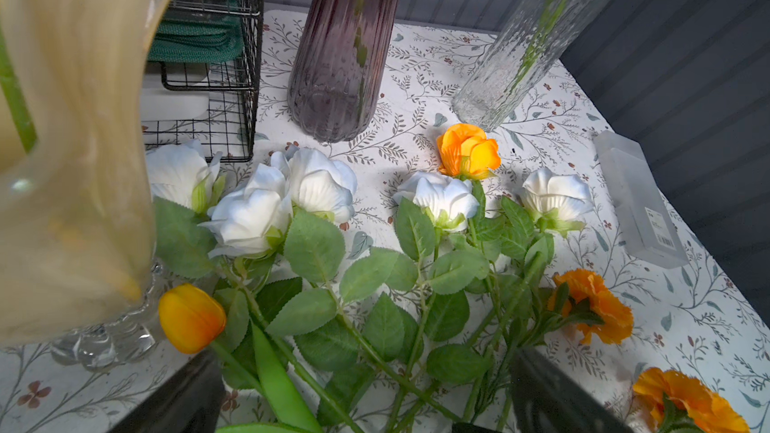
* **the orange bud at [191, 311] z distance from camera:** 20.0 cm
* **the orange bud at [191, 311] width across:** 4.3 cm
